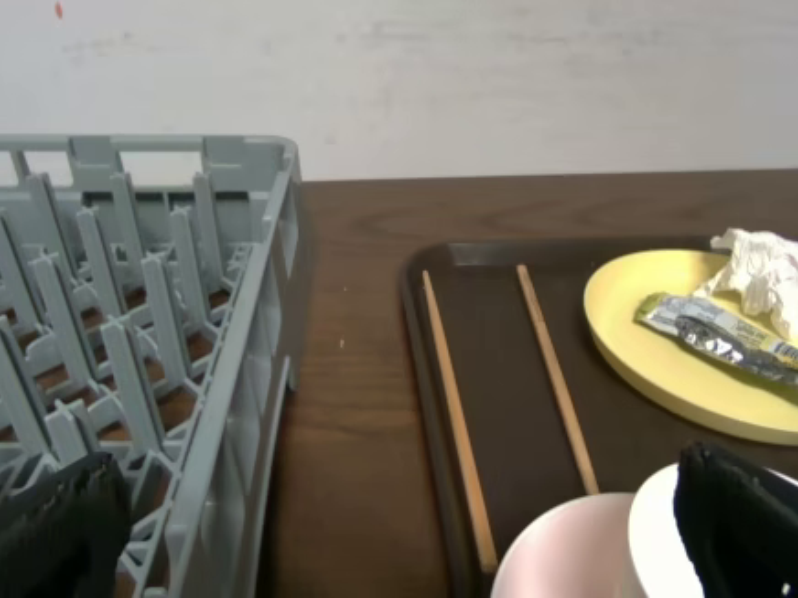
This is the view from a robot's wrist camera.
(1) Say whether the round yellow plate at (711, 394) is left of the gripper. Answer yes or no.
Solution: No
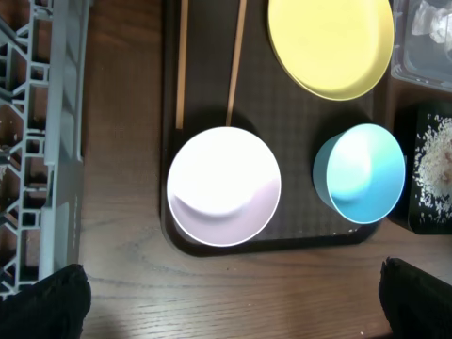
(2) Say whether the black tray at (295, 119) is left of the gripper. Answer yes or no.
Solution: No
